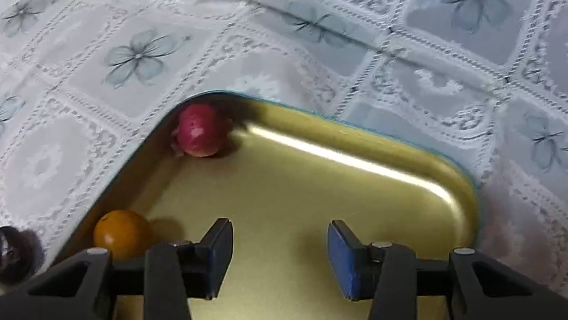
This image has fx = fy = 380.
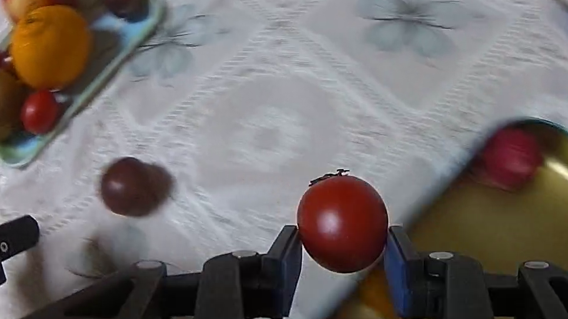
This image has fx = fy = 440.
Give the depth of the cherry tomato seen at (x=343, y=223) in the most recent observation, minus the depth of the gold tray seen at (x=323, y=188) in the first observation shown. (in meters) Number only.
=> -0.106
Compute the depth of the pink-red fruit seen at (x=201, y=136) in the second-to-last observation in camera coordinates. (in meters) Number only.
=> 0.242
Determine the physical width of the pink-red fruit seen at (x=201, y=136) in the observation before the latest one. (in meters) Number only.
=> 0.034
